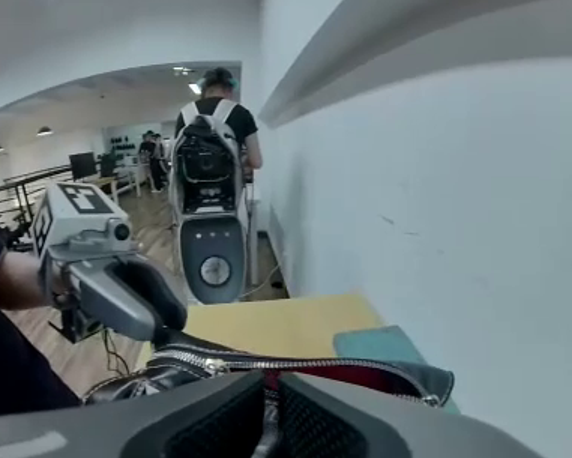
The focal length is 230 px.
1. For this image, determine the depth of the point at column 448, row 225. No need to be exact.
That's 0.36 m.
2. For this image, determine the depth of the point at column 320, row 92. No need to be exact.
That's 0.95 m.
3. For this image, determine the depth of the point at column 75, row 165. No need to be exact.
That's 2.48 m.
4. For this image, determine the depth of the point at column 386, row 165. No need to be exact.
That's 0.54 m.
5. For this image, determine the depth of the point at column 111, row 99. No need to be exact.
That's 3.37 m.
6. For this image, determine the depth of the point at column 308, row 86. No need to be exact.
That's 1.10 m.
